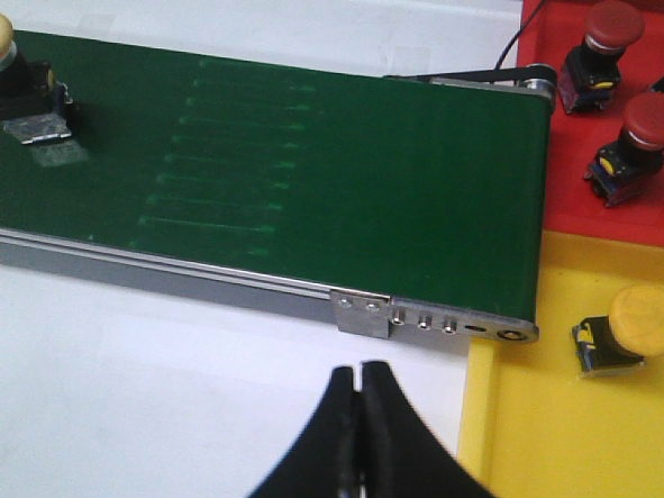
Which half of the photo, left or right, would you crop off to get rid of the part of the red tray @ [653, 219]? Right
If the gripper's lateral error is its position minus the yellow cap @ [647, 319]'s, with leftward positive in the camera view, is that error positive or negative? Positive
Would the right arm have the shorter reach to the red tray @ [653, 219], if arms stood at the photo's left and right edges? Yes
